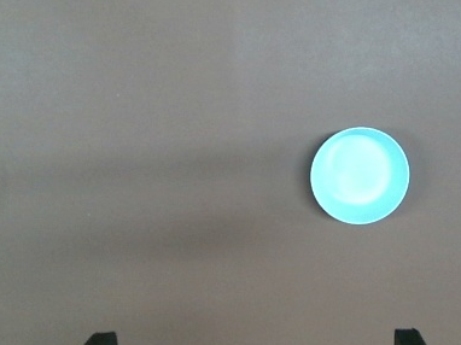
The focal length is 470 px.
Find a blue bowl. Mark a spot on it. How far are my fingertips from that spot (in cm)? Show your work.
Where the fingertips would meet: at (257, 338), depth: about 16.4 cm
Blue bowl: at (361, 173), depth: about 60.5 cm
Forward = object depth - fingertip depth = 60.5 - 16.4 = 44.1 cm
Right of the fingertips: about 10.6 cm
Down from the fingertips: about -5.4 cm
Distance = sqrt(forward^2 + right^2 + down^2) = sqrt(44.1^2 + 10.6^2 + (-5.4)^2) = 45.7 cm
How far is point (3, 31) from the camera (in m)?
0.595
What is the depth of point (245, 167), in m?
0.616
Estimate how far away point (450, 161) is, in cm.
60.9
